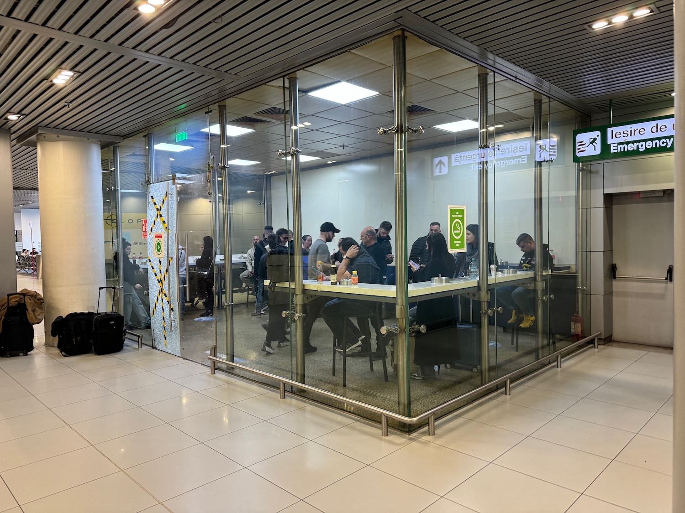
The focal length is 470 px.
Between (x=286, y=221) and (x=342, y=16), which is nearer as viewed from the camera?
(x=342, y=16)

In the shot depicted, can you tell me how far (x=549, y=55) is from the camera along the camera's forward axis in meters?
4.40

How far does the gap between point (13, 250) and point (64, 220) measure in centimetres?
85

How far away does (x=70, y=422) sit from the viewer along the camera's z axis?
158 inches

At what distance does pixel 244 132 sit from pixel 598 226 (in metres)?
4.77

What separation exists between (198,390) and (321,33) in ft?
11.7

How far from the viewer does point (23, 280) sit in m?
19.7

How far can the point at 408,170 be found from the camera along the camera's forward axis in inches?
146

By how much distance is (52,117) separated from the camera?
617cm

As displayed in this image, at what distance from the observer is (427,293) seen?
389cm

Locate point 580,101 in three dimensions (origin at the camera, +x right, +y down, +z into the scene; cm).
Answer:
(296, -194, 586)

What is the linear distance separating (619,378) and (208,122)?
17.7 feet

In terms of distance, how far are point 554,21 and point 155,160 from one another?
5285mm

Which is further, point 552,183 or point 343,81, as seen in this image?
point 552,183

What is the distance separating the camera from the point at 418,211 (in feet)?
12.4

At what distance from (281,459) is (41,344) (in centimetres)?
573

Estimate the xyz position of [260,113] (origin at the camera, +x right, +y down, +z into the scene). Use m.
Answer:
(-0.85, -1.49, 4.91)

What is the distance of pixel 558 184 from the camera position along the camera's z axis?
5746 mm

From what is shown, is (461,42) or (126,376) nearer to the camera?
(461,42)

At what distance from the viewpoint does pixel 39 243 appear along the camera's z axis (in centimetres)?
2873

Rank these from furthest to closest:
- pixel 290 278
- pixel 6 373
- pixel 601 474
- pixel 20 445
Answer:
pixel 6 373
pixel 290 278
pixel 20 445
pixel 601 474

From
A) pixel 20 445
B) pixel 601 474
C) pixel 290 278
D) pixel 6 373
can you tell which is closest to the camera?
pixel 601 474

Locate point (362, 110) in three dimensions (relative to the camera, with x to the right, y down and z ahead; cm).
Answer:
(17, -122, 392)
